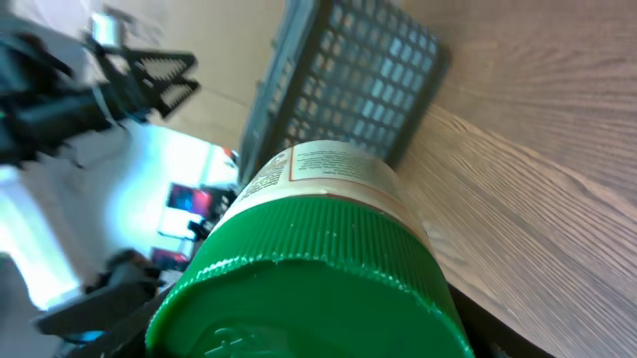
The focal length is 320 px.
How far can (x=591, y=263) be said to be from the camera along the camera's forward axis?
30.1 cm

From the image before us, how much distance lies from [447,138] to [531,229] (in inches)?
8.27

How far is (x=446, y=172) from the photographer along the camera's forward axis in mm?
510

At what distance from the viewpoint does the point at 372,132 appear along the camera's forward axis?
579 mm

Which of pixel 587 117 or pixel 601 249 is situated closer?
pixel 601 249

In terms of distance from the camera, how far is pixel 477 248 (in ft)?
1.38

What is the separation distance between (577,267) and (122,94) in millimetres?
543

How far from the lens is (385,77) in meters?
0.53

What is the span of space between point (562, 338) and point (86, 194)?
3.69 meters

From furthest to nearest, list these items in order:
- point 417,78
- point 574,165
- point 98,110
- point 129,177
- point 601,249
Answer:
point 129,177 > point 417,78 > point 98,110 > point 574,165 > point 601,249

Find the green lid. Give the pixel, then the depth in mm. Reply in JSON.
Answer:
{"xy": [310, 297], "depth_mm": 57}

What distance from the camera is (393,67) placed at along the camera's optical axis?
0.53 metres

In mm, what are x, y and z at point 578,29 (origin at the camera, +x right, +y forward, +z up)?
(312, 379, 176)

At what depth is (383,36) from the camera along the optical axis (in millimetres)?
501

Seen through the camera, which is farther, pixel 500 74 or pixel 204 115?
pixel 204 115

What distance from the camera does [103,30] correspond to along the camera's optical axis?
1.328 feet

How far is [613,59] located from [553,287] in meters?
0.25

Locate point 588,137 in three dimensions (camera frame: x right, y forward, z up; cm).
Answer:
(28.6, 33.5, 4.2)
